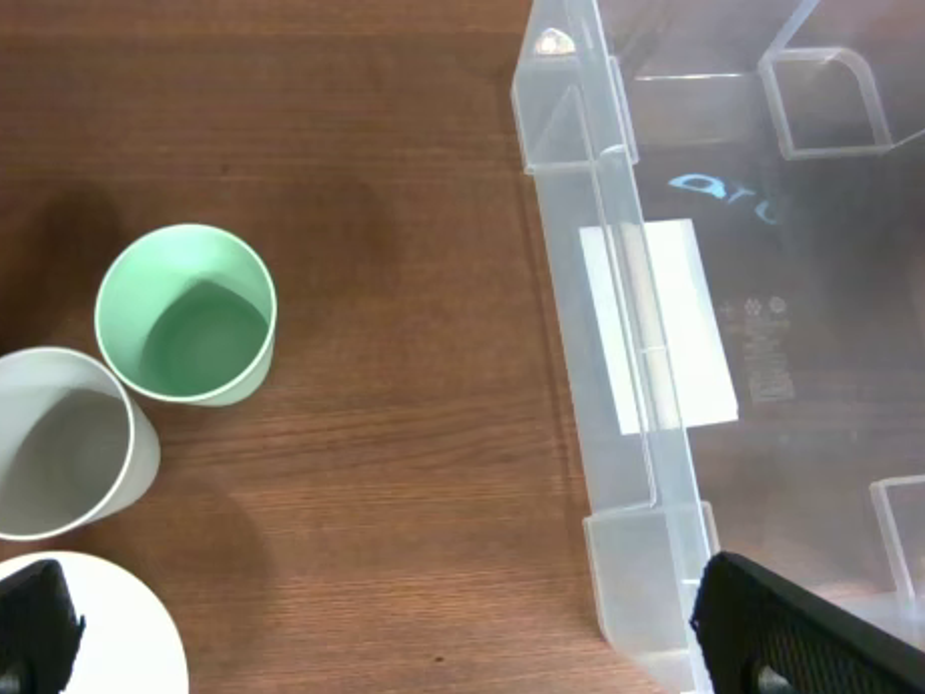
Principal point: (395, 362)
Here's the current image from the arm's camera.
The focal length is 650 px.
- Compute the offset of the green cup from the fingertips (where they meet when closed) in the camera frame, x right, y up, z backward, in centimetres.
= [-10.6, 7.2, -24.0]
